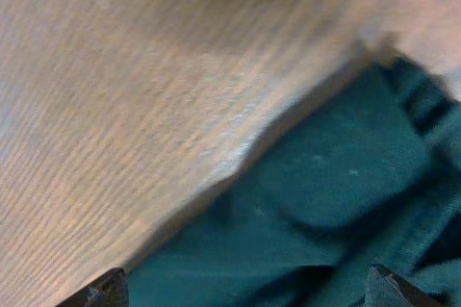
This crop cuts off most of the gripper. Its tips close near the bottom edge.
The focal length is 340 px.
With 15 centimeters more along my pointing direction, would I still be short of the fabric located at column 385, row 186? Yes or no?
No
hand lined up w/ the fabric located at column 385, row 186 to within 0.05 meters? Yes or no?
No
